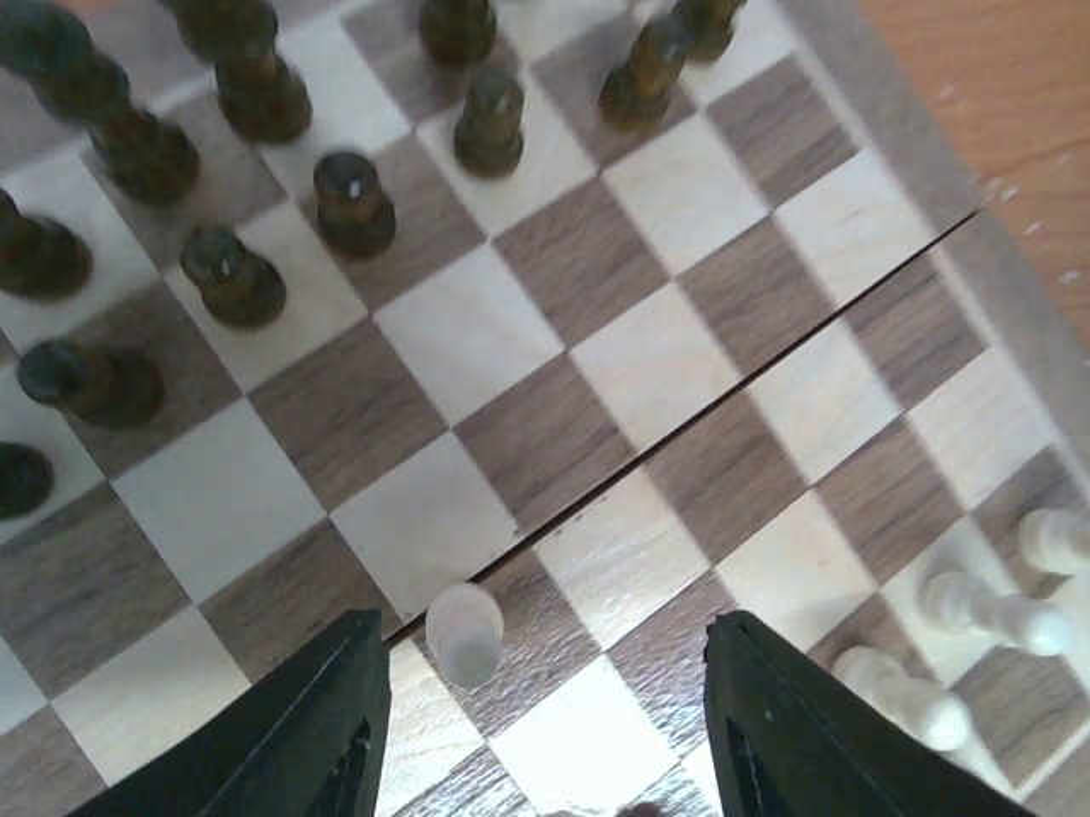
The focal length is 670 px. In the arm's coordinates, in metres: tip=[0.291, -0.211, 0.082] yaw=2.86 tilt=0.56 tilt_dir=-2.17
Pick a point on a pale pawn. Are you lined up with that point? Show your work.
Pale pawn: pixel (959, 603)
Going straight down, the gripper lands at: (506, 597)
Gap right in the image ≈ 0.101 m
Gap up in the image ≈ -0.004 m
Image right, in the arm's axes = (cos(yaw), sin(yaw)) = (cos(2.86), sin(2.86)) = (-0.961, 0.278)
Image up, in the arm's axes = (-sin(yaw), cos(yaw)) = (-0.278, -0.961)
Move = gap right × image right + gap up × image up = 0.101 × (-0.961, 0.278) + (-0.004) × (-0.278, -0.961) = (-0.096, 0.032) m
Target = tip + move = (0.291, -0.211) + (-0.096, 0.032) = (0.195, -0.179) m
Length of the move = √((-0.096)² + 0.032²) = 0.101 m
Lined up (within 0.02 m)? 0.101 ≥ 0.02, so no
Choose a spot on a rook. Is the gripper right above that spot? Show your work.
Rook: pixel (111, 387)
Going straight down, the gripper lands at: (506, 597)
Gap right in the image ≈ -0.073 m
Gap up in the image ≈ 0.041 m
Image right, in the arm's axes = (cos(yaw), sin(yaw)) = (cos(2.86), sin(2.86)) = (-0.961, 0.278)
Image up, in the arm's axes = (-sin(yaw), cos(yaw)) = (-0.278, -0.961)
Move = gap right × image right + gap up × image up = -0.073 × (-0.961, 0.278) + 0.041 × (-0.278, -0.961) = (0.059, -0.060) m
Target = tip + move = (0.291, -0.211) + (0.059, -0.060) = (0.350, -0.271) m
Length of the move = √(0.059² + (-0.060)²) = 0.084 m
Lined up (within 0.02 m)? 0.084 ≥ 0.02, so no
